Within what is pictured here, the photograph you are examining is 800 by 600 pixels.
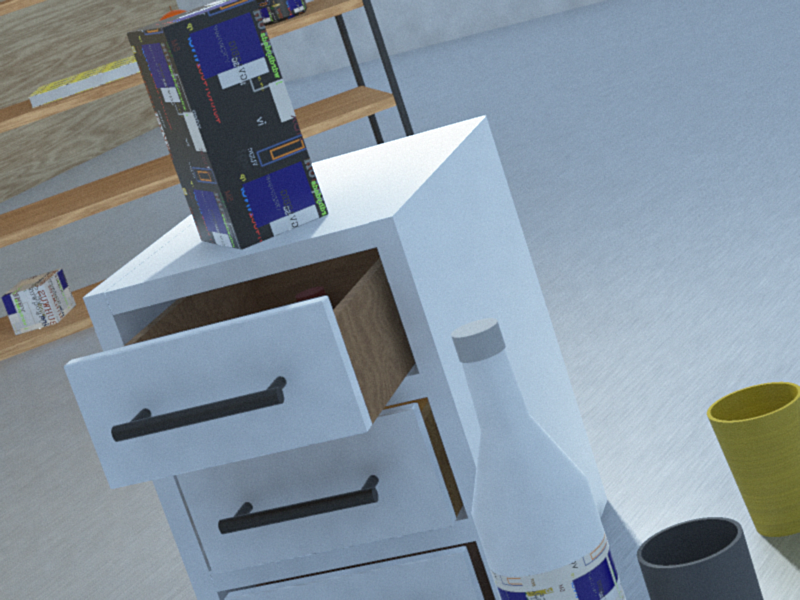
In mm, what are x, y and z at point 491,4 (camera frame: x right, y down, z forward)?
(263, -851, 5292)

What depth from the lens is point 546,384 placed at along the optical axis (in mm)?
1514

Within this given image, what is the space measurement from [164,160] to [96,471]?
115.4 centimetres

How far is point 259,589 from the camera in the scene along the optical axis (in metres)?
1.36

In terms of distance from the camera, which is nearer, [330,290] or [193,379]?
[193,379]

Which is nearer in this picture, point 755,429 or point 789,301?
point 755,429

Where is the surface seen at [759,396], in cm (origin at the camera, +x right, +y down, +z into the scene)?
(28.5, 7.7, 145.8)

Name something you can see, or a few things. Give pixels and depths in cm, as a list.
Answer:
- box (228, 123): 129.5 cm
- cup (763, 452): 139.9 cm

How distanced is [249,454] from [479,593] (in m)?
0.22

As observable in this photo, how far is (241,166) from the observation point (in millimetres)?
1302

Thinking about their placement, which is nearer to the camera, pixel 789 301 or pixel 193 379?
pixel 193 379

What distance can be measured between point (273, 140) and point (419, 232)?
124 mm

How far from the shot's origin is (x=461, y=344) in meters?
1.12

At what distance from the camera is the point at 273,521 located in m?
1.29

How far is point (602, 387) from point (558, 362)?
35.5 cm

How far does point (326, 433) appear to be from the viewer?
119.4cm

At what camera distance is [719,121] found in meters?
3.02

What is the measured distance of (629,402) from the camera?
1.84 metres
